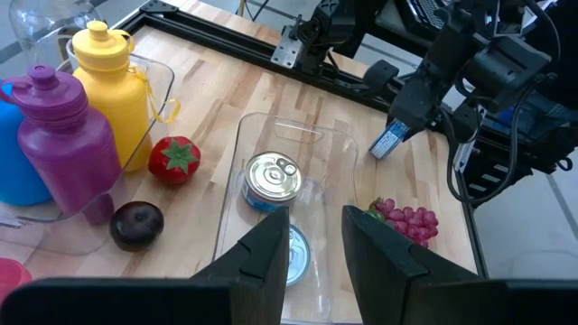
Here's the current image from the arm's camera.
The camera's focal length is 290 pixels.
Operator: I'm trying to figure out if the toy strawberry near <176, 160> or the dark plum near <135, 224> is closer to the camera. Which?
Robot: the dark plum
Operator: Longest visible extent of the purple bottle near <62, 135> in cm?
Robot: 13.7 centimeters
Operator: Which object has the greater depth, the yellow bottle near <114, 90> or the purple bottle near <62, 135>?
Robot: the yellow bottle
